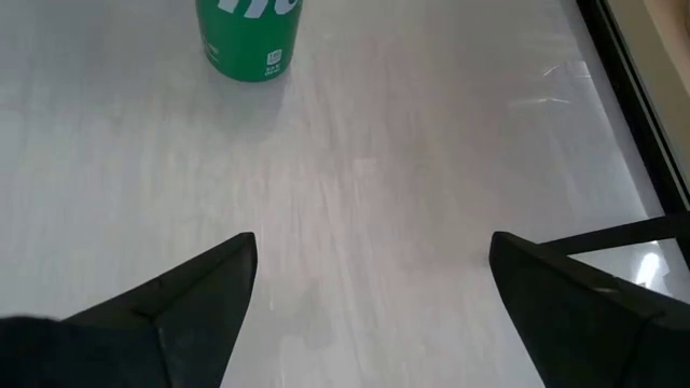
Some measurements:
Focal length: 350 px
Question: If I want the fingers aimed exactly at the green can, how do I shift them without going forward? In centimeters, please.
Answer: 6.8 cm left, 7.5 cm up.

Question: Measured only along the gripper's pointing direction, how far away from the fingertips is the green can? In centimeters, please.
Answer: 13.4 cm.

